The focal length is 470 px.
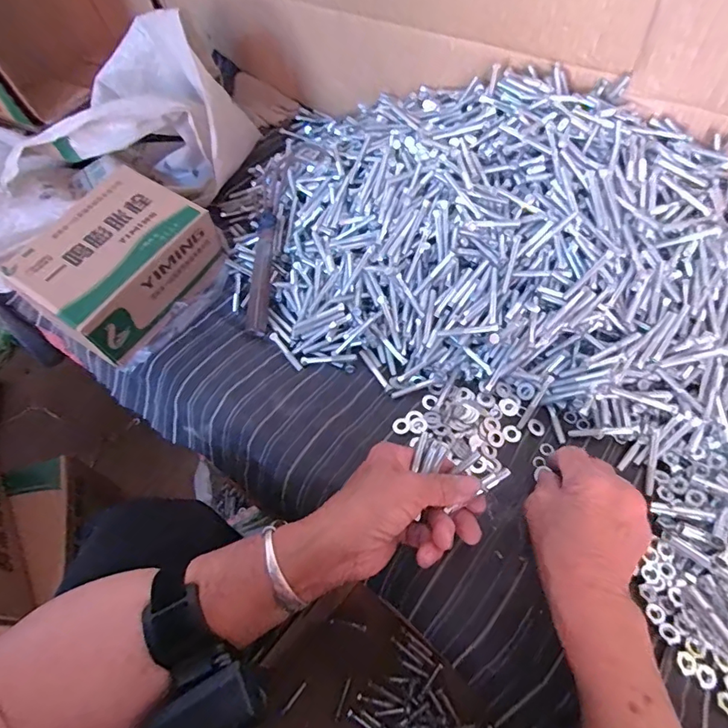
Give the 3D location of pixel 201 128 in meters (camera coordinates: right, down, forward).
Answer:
(-0.198, -0.287, 0.577)

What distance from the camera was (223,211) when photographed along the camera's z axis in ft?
2.056

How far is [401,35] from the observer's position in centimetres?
60.4

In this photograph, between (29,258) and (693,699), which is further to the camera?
(29,258)

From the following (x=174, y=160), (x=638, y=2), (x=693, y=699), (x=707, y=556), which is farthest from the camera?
(x=174, y=160)

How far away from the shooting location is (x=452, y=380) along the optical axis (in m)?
0.465

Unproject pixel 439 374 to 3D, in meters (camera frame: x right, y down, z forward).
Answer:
(0.074, 0.010, 0.463)

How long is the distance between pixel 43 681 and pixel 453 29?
0.687 m

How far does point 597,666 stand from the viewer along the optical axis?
277 mm

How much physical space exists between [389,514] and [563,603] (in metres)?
0.123

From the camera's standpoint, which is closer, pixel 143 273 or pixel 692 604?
pixel 692 604

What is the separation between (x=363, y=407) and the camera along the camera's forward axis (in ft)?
1.478

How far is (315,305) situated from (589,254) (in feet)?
0.900

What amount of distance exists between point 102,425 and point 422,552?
33.83 inches

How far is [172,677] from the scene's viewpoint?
284 mm

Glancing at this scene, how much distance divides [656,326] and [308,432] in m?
0.329

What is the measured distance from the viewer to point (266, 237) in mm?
525

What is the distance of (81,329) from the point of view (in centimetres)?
43.4

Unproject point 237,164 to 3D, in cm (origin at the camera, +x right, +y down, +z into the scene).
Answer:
(-17.3, -27.4, 64.8)

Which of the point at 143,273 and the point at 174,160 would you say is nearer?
the point at 143,273

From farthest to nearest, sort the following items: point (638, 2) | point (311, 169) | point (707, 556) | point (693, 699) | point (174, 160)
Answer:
point (174, 160)
point (311, 169)
point (638, 2)
point (707, 556)
point (693, 699)

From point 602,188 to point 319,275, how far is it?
0.291 metres

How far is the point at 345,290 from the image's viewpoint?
0.497 metres
